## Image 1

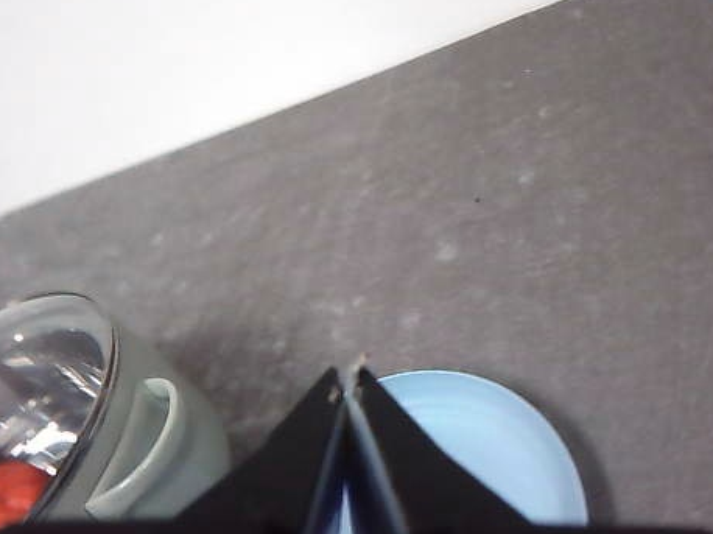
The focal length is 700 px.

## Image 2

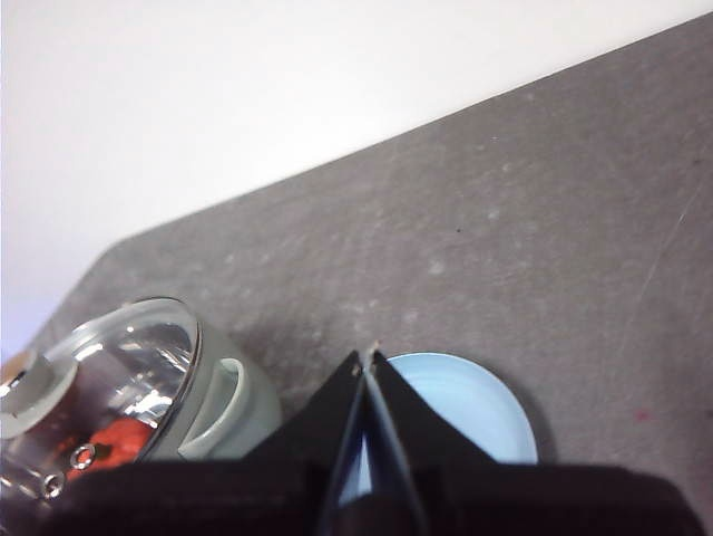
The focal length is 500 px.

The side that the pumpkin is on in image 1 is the left.
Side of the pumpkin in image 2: left.
